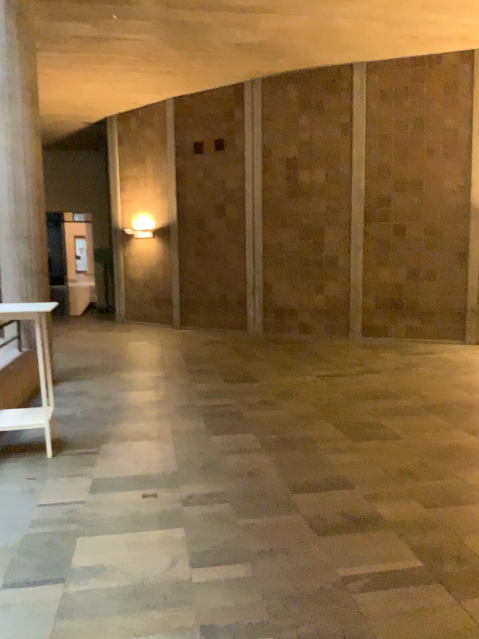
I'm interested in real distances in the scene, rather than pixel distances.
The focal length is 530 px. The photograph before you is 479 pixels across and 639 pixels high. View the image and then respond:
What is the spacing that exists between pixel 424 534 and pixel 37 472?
2.64 m

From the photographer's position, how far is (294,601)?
240 centimetres

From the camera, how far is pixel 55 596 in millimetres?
2461

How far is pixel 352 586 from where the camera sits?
2.51 meters

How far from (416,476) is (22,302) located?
3.30 m

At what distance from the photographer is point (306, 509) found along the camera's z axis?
3.27 m

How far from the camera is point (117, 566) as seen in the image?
2689 millimetres

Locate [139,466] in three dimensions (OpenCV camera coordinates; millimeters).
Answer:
(-726, 1133, 3918)

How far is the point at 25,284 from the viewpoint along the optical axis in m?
4.34

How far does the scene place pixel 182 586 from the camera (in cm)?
253

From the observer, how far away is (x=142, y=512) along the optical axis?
3.25 m

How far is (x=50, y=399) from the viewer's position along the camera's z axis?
14.5 ft

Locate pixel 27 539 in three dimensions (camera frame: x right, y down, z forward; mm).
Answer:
(-1174, 1260, 2965)

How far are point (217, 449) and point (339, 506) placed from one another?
4.13ft

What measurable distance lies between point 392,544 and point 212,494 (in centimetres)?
118

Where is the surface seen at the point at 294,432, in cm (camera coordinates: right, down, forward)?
(49, 104, 466)
